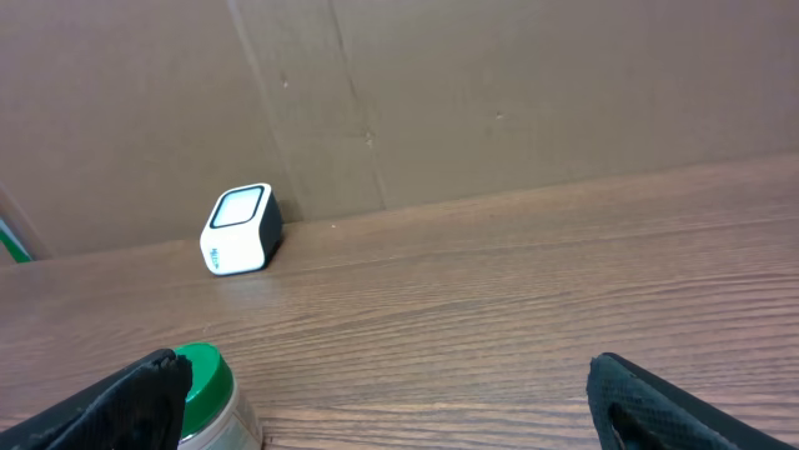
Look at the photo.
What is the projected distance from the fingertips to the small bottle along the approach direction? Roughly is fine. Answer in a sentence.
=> Measured along the approach axis, the fingertips are short of the small bottle by 107 millimeters.
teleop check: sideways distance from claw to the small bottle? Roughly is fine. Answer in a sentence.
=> Laterally, the small bottle lies away from the gripper tips by 112 millimeters to the left.
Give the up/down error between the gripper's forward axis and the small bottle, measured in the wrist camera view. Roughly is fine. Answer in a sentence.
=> On the wrist cam picture, the small bottle is away from where the fingers aim, vertically, by 151 millimeters down.
